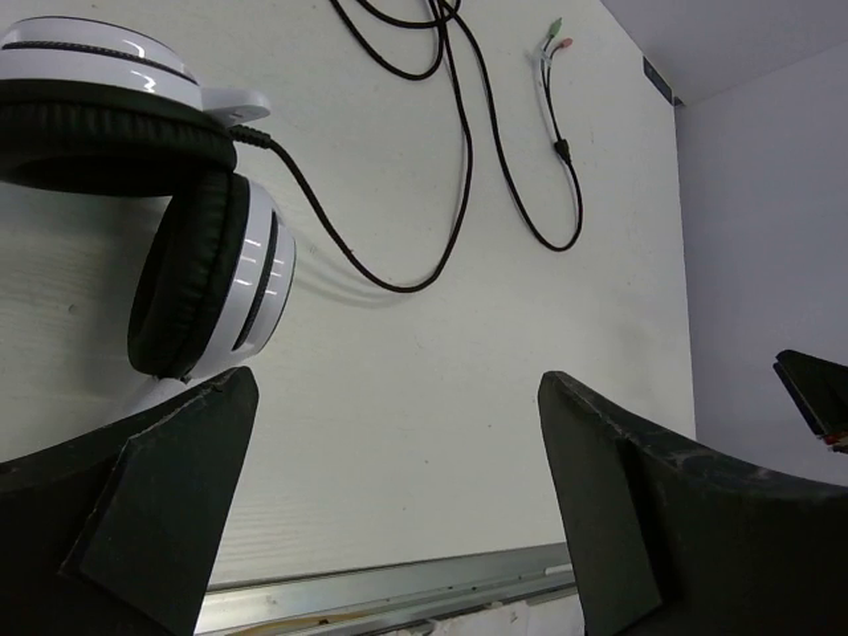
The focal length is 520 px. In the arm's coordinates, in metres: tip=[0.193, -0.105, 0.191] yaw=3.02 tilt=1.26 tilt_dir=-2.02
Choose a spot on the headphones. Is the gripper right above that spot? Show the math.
Headphones: at (107, 115)
Going straight down, the gripper lands at: (171, 411)
Error right in the picture ≈ -0.066 m
Error up in the picture ≈ 0.098 m
Picture right, in the arm's axes = (cos(yaw), sin(yaw)) = (cos(3.02), sin(3.02)) = (-0.993, 0.121)
Picture up, in the arm's axes = (-sin(yaw), cos(yaw)) = (-0.121, -0.993)
Move = error right × picture right + error up × picture up = -0.066 × (-0.993, 0.121) + 0.098 × (-0.121, -0.993) = (0.054, -0.105) m
New position = tip + move = (0.193, -0.105) + (0.054, -0.105) = (0.247, -0.210) m
Distance to move = √(0.054² + (-0.105)²) = 0.118 m
Lined up (within 0.02 m)? 0.118 ≥ 0.02, so no
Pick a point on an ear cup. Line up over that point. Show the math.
Ear cup: at (192, 259)
Going straight down, the gripper lands at: (171, 411)
Error right in the picture ≈ -0.031 m, ignoring height (the point only appears right of the landing spot because of the viewpoint)
Error up in the picture ≈ 0.053 m
Picture right, in the arm's axes = (cos(yaw), sin(yaw)) = (cos(3.02), sin(3.02)) = (-0.993, 0.121)
Picture up, in the arm's axes = (-sin(yaw), cos(yaw)) = (-0.121, -0.993)
Move = error right × picture right + error up × picture up = -0.031 × (-0.993, 0.121) + 0.053 × (-0.121, -0.993) = (0.024, -0.056) m
New position = tip + move = (0.193, -0.105) + (0.024, -0.056) = (0.217, -0.161) m
Distance to move = √(0.024² + (-0.056)²) = 0.061 m
Lined up already (within 0.02 m)? 0.061 ≥ 0.02, so no
